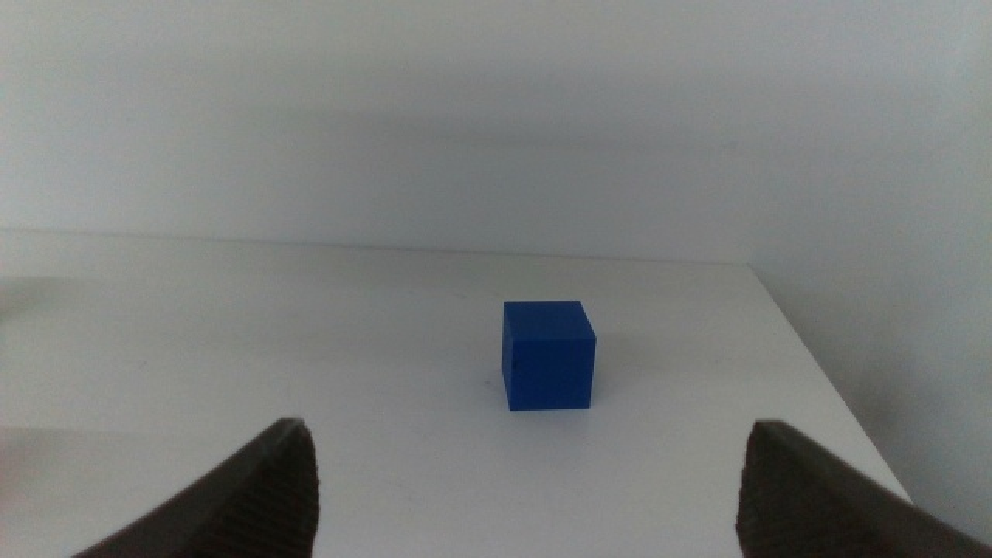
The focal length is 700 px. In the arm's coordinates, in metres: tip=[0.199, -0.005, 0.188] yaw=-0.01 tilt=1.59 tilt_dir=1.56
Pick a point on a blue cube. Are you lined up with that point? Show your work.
Blue cube: at (546, 355)
Where the gripper would land, going straight down: below the picture
Offset right in the picture ≈ 0.024 m
Offset up in the picture ≈ 0.276 m
Picture right, in the arm's axes = (cos(yaw), sin(yaw)) = (cos(-0.01), sin(-0.01)) = (1.000, -0.010)
Picture up, in the arm's axes = (-sin(yaw), cos(yaw)) = (0.010, 1.000)
Move = offset right × picture right + offset up × picture up = 0.024 × (1.000, -0.010) + 0.276 × (0.010, 1.000) = (0.027, 0.276) m
Goal = tip + move = (0.199, -0.005) + (0.027, 0.276) = (0.226, 0.271) m
Length of the move = √(0.027² + 0.276²) = 0.277 m
Lined up (within 0.02 m)? 0.277 ≥ 0.02, so no
